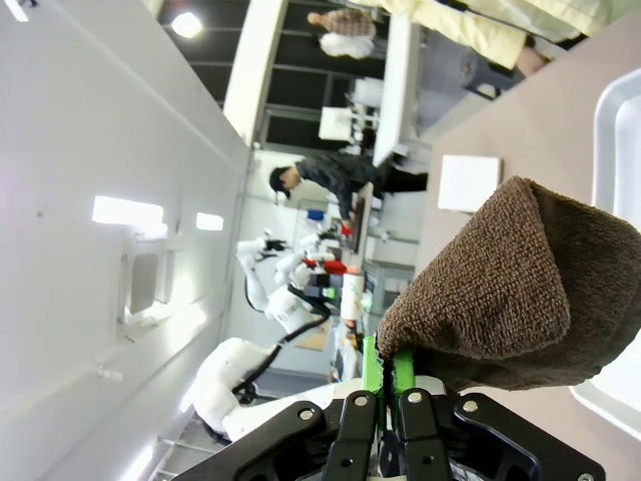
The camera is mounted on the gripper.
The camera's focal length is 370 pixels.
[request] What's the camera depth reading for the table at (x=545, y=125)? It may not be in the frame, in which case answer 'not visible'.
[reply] 0.46 meters
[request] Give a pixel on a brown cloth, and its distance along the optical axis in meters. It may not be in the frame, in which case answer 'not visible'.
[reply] (x=511, y=291), 0.10 meters
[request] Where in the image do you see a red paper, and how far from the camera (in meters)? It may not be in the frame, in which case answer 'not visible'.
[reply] not visible
